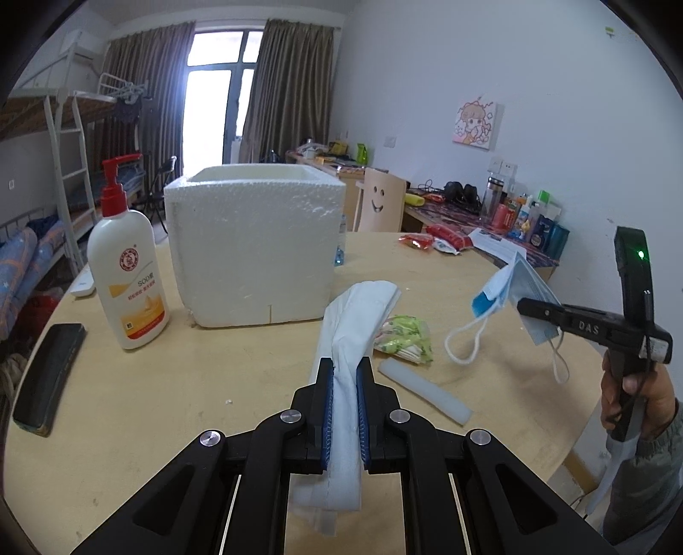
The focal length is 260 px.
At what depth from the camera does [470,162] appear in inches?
48.92

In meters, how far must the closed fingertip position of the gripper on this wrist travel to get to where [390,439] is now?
0.06

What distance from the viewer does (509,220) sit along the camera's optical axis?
99.4 cm

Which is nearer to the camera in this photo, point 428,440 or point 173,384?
point 428,440

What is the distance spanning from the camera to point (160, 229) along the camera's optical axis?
2224 millimetres

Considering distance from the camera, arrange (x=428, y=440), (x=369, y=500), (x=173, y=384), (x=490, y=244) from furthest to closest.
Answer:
(x=490, y=244) → (x=173, y=384) → (x=369, y=500) → (x=428, y=440)

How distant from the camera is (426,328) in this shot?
285 mm

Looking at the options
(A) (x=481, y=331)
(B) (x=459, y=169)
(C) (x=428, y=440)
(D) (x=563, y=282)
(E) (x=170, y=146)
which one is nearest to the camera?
(C) (x=428, y=440)

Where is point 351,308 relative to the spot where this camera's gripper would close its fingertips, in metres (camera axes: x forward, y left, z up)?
(0.004, -0.004, 0.029)

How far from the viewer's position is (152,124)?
206.0 centimetres

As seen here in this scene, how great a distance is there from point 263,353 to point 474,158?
151.8cm

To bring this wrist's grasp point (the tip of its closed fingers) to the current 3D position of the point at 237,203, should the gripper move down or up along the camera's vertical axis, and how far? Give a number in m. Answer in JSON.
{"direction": "up", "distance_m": 0.118}

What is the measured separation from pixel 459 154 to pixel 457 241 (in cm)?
107.7

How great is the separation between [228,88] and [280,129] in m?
1.01

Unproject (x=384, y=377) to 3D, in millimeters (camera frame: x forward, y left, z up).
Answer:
(261, -42, -83)

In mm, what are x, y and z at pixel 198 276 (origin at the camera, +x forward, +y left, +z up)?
(235, 145, 21)

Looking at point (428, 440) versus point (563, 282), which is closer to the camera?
point (428, 440)

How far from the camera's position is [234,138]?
2.88 meters

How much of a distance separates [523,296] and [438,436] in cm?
24.3

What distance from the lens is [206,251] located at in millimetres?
223

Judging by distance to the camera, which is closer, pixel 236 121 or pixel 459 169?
pixel 459 169

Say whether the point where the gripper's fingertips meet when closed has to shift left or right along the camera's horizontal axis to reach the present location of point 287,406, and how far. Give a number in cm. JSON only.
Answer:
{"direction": "left", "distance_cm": 4.9}

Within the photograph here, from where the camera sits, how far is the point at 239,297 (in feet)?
0.87

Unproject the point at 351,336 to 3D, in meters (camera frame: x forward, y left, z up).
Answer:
(0.121, -0.004, -0.018)

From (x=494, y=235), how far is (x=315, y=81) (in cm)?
335.0

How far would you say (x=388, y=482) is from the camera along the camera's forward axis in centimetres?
16.6

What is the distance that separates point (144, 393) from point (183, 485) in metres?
0.21
